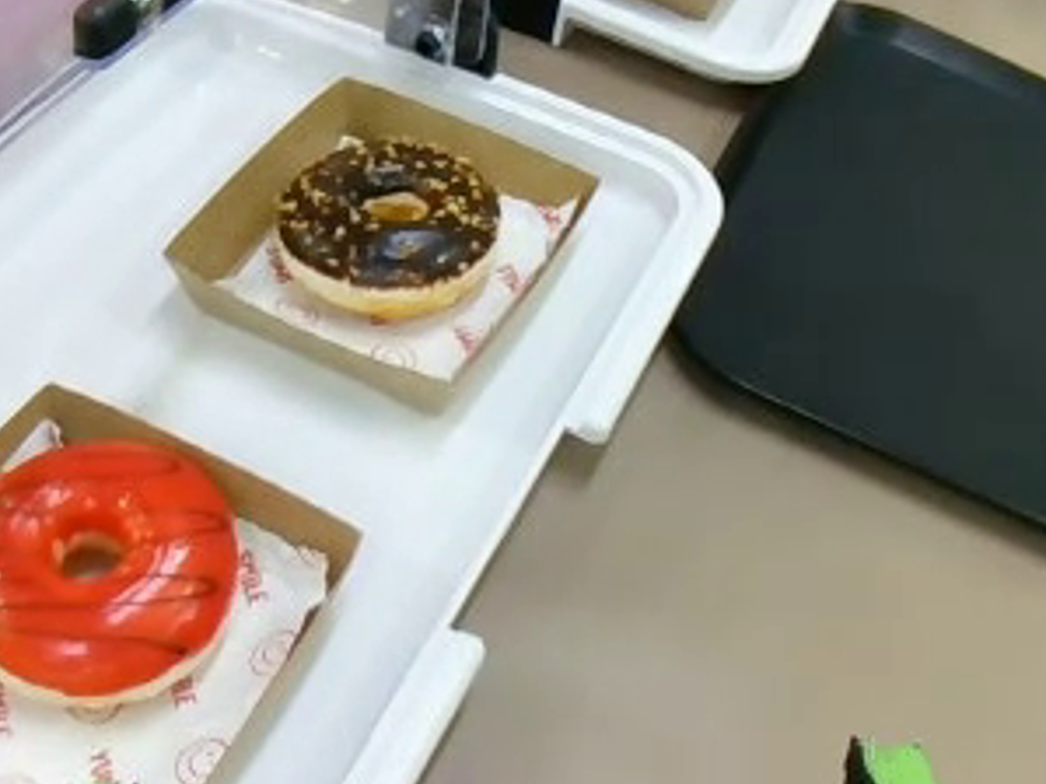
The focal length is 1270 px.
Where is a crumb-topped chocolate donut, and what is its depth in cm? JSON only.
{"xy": [393, 218], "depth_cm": 52.7}
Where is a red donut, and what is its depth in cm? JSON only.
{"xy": [96, 568], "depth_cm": 40.6}
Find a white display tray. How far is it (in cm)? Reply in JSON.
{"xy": [26, 281], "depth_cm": 52.2}
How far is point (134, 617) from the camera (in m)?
0.39
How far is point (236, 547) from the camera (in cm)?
41.6
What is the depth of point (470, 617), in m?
0.45
